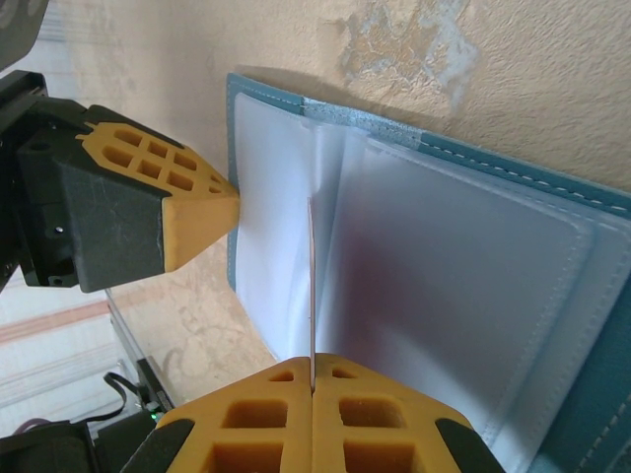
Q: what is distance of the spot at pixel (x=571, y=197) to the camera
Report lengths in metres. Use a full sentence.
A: Measured from the camera, the spot at pixel (x=571, y=197) is 0.069 metres away.
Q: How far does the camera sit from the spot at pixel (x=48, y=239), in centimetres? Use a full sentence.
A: The depth of the spot at pixel (x=48, y=239) is 14.3 centimetres.
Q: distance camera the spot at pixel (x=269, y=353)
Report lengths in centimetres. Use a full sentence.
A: Looking through the camera, the spot at pixel (x=269, y=353) is about 19.0 centimetres away.
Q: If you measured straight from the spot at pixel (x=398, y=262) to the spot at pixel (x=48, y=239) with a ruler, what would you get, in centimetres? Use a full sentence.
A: From the spot at pixel (x=398, y=262) to the spot at pixel (x=48, y=239) it is 12.7 centimetres.
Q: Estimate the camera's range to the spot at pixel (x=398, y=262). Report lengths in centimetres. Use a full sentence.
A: The z-distance from the camera to the spot at pixel (x=398, y=262) is 10.4 centimetres.
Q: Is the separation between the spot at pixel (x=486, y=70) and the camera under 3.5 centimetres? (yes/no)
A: no
